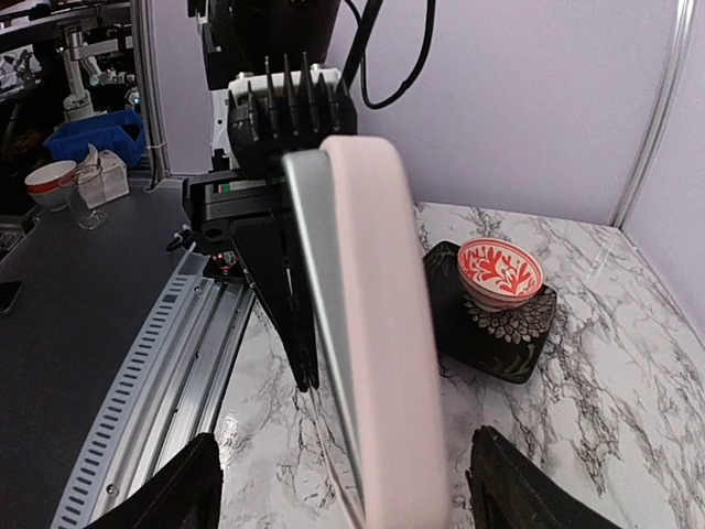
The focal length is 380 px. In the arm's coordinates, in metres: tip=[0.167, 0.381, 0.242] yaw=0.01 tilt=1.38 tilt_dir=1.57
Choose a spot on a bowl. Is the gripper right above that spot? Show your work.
Bowl: at (500, 274)
Where the gripper would land: (347, 454)
Error right in the image ~ 0.229 m
Error up in the image ~ 0.335 m
Image right, in the arm's axes = (cos(yaw), sin(yaw)) = (cos(0.01), sin(0.01)) = (1.000, 0.010)
Image up, in the arm's axes = (-sin(yaw), cos(yaw)) = (-0.010, 1.000)
Move = error right * image right + error up * image up = 0.229 * (1.000, 0.010) + 0.335 * (-0.010, 1.000) = (0.226, 0.337) m
Goal = tip + move = (0.167, 0.381) + (0.226, 0.337) = (0.393, 0.718) m
Distance to move = sqrt(0.226**2 + 0.337**2) = 0.406 m
Lined up (within 0.02 m)? 0.406 >= 0.02, so no
